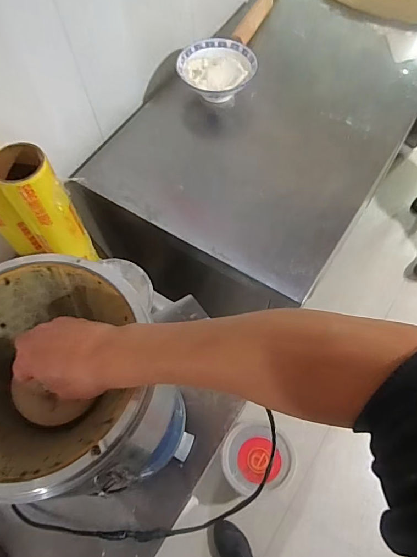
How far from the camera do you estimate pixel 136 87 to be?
1.00 meters

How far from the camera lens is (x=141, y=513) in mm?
657

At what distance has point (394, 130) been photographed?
38.56 inches

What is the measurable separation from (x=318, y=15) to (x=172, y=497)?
1.31 metres

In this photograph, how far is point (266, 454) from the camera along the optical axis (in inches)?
46.43

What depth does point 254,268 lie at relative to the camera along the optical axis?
0.81 m

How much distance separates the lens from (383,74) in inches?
41.37

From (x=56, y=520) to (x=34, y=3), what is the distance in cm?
89.8

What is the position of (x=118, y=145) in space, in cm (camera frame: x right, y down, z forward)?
(-21.8, -31.7, 99.6)

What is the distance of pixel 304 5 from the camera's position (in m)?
1.22

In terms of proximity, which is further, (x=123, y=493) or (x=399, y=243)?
(x=399, y=243)

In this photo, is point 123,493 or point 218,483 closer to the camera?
point 123,493

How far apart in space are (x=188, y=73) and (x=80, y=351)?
866mm

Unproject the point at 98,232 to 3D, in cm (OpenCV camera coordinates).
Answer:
(-30.7, -12.1, 112.0)

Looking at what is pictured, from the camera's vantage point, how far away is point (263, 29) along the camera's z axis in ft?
3.83

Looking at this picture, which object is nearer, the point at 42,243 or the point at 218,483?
the point at 42,243

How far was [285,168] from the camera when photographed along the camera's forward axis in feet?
3.03

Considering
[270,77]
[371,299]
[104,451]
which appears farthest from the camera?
[371,299]

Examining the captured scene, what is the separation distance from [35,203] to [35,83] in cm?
26.9

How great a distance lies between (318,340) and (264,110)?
898 mm

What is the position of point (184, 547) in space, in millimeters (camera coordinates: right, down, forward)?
(-77, 862, 1183)

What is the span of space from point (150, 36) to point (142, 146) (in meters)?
0.24

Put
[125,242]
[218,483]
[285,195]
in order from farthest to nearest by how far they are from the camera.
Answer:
[218,483]
[125,242]
[285,195]
